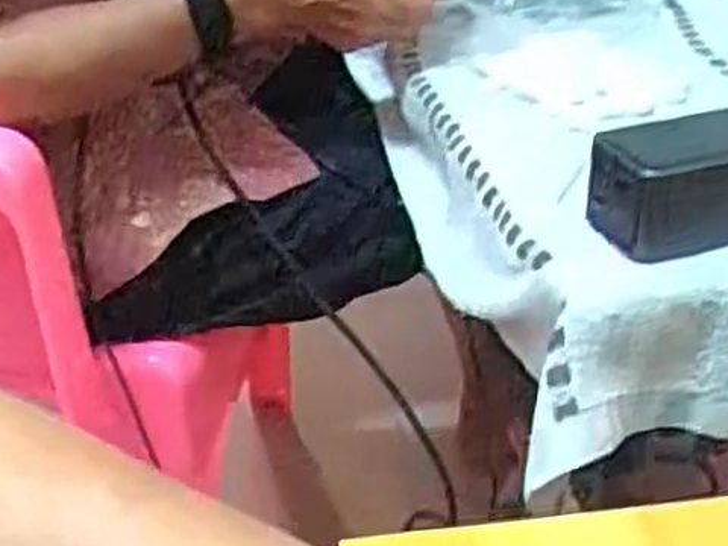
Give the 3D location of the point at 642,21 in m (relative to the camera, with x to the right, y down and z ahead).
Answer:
(0.195, -0.176, 0.793)

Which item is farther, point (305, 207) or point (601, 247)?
point (305, 207)

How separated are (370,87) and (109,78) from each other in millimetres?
229

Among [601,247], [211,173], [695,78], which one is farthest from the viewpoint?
[211,173]

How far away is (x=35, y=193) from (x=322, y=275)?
0.679ft

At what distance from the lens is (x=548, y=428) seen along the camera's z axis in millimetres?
502

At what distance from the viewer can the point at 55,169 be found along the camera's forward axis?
73.2 centimetres

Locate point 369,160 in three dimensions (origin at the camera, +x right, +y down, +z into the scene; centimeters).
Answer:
(0.4, -8.0, 79.7)

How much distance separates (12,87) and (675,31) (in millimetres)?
440

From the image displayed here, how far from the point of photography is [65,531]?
0.224 m

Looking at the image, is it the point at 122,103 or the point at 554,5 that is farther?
the point at 554,5

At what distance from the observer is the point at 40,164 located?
715mm

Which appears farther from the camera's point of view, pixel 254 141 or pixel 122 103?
pixel 254 141

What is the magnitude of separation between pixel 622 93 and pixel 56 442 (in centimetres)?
50.3

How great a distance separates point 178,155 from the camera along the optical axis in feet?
2.480

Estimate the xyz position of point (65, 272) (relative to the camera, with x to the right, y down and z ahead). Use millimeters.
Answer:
(-200, -1, 755)

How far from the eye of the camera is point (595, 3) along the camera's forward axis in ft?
2.735

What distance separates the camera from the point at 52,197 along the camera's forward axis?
73.5 cm

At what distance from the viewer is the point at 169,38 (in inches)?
27.93

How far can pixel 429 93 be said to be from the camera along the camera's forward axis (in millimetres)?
717

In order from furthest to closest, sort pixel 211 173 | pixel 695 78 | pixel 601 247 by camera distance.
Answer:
pixel 211 173
pixel 695 78
pixel 601 247

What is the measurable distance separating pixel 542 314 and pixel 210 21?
33.1cm

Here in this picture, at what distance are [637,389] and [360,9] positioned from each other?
1.037 feet
